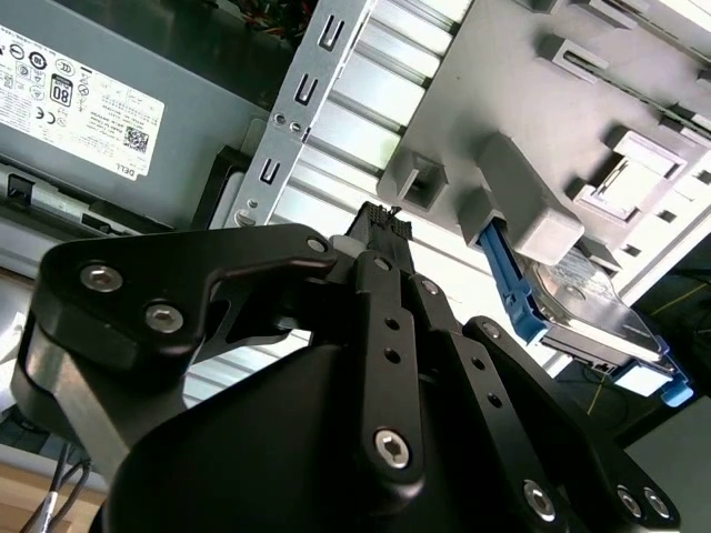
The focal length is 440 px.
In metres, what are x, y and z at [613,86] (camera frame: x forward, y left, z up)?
(0.310, -0.185, 0.127)

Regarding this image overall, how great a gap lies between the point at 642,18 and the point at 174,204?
310 mm

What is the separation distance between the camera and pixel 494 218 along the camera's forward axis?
34.0cm

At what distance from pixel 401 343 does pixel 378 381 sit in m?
0.016

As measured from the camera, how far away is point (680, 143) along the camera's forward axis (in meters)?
0.329

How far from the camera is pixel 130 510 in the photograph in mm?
49

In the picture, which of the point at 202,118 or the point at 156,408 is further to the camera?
the point at 202,118

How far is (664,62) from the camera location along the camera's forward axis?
0.301m

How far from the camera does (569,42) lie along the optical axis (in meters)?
0.279

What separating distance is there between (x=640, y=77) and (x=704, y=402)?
1667mm

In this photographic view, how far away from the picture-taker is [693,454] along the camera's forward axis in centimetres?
148.0

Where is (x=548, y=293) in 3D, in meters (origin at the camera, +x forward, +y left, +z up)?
(0.262, -0.117, -0.018)

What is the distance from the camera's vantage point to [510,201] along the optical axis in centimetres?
26.7

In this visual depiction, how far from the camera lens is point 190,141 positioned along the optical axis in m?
0.195

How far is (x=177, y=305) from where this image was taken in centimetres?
7.5

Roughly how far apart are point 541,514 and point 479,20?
0.313 metres

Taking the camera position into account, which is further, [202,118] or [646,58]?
[646,58]

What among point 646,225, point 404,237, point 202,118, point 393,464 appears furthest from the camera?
point 646,225

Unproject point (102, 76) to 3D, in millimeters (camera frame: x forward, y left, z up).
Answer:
(182, 105, 79)

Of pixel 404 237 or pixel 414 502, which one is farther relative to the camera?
pixel 404 237

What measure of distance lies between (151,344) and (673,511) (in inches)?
3.81

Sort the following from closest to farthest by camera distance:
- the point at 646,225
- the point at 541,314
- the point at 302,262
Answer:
the point at 302,262, the point at 541,314, the point at 646,225

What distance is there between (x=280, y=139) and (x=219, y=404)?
5.22 inches
